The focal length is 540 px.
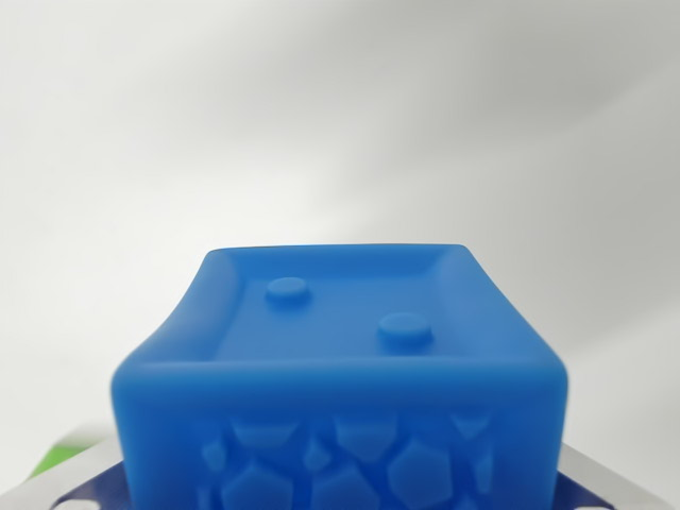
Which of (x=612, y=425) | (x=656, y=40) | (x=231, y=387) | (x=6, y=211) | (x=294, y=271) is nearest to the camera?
(x=231, y=387)

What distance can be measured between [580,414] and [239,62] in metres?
0.258

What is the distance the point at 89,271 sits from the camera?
279mm

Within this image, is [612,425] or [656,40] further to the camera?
[612,425]

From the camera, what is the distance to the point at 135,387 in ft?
0.222

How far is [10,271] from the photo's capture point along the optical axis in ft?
0.918

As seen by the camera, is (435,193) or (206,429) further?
(435,193)

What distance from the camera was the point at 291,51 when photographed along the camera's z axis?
0.246 meters

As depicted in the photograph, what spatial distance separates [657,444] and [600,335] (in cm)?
8.0

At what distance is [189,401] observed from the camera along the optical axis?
0.067m

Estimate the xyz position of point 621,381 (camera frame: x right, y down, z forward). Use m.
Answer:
(0.149, 0.068, 0.295)

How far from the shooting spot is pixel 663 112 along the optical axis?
9.92 inches

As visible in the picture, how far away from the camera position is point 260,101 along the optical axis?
25.3 cm

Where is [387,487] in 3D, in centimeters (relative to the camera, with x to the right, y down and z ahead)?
(0.5, 3.0, 7.1)

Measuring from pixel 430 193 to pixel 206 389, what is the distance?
0.212 metres

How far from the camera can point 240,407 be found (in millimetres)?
67

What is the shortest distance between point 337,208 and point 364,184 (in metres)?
0.018

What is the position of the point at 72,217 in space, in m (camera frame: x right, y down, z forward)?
(-0.137, -0.020, 0.271)

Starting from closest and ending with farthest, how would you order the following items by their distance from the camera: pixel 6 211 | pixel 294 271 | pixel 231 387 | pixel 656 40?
pixel 231 387 → pixel 294 271 → pixel 656 40 → pixel 6 211

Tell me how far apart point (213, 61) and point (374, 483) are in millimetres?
223

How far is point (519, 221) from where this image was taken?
0.881 ft

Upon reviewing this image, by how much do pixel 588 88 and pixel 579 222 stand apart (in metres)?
0.064
